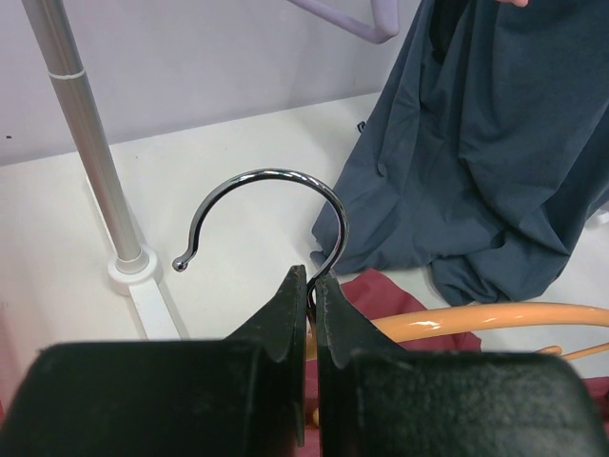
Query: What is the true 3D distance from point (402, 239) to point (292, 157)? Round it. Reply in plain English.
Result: 25 centimeters or so.
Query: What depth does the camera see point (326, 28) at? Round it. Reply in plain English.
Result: It's about 65 centimeters away.
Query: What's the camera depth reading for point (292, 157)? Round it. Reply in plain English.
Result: 62 centimeters, roughly.
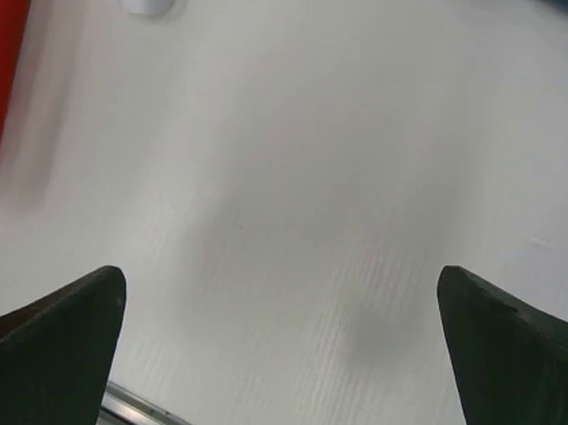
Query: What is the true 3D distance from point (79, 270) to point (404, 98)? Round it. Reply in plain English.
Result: 25 centimeters or so.
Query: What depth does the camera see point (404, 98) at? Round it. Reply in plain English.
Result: It's about 32 centimeters away.
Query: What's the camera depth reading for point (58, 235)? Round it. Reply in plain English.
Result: 39 centimeters, roughly.
